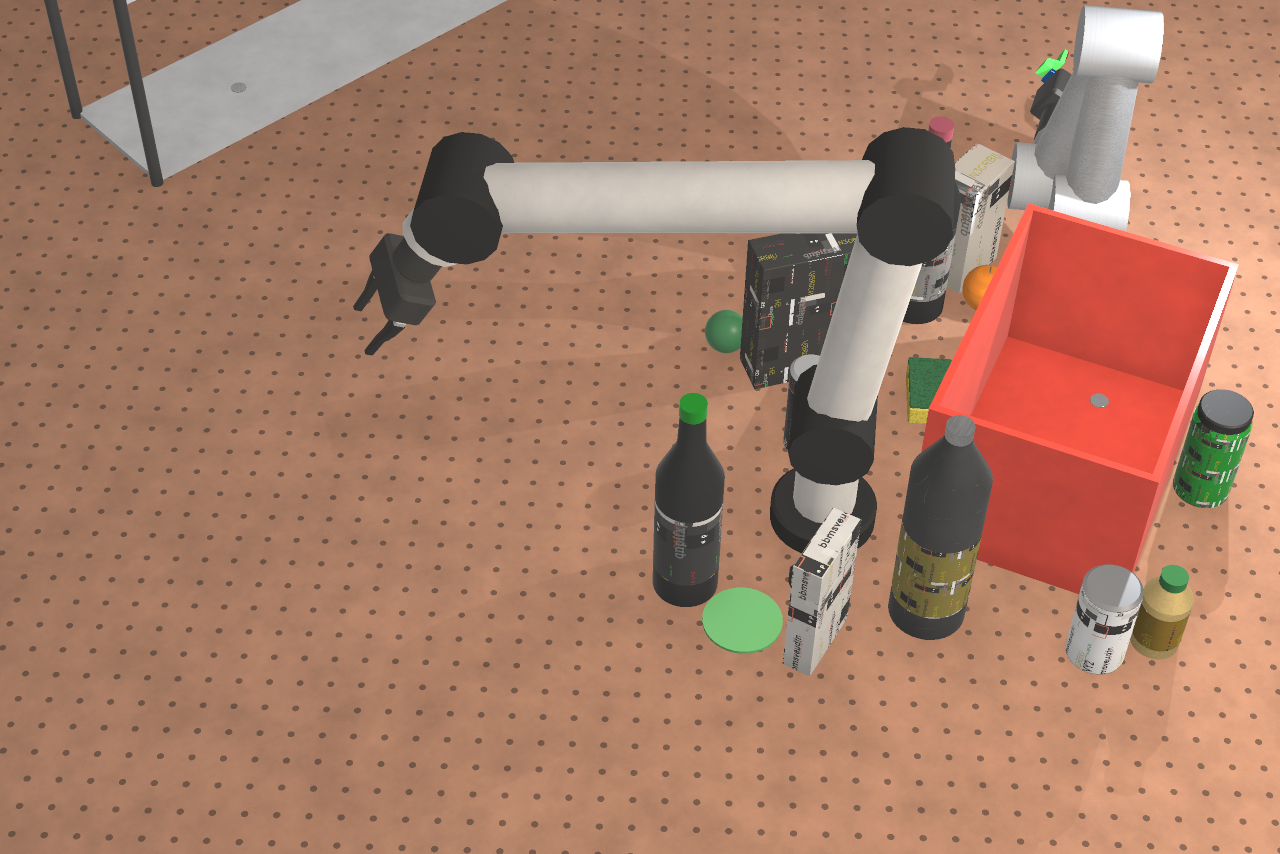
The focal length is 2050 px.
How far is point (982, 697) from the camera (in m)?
2.277
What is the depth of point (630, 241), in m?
2.781
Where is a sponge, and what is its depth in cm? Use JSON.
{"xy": [923, 385], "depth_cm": 255.7}
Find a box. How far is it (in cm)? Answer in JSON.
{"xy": [789, 300], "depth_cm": 249.5}
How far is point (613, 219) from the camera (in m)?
2.111
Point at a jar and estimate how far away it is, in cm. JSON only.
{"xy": [1213, 448], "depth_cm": 238.8}
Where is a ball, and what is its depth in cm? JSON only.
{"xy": [724, 331], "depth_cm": 259.8}
